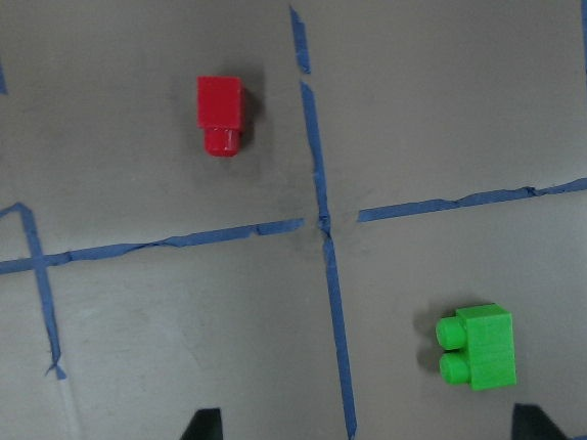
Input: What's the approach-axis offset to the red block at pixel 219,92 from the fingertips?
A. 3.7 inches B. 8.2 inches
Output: B
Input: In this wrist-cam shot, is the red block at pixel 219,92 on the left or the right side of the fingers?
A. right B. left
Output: B
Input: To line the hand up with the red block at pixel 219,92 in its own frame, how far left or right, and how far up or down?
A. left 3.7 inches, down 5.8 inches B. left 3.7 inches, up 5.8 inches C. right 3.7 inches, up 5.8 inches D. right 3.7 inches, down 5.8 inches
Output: B
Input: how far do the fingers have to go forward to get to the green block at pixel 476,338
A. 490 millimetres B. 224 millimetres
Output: B
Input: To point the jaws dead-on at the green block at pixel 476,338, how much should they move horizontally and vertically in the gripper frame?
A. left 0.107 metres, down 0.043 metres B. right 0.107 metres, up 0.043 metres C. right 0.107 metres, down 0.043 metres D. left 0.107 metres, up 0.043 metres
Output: C
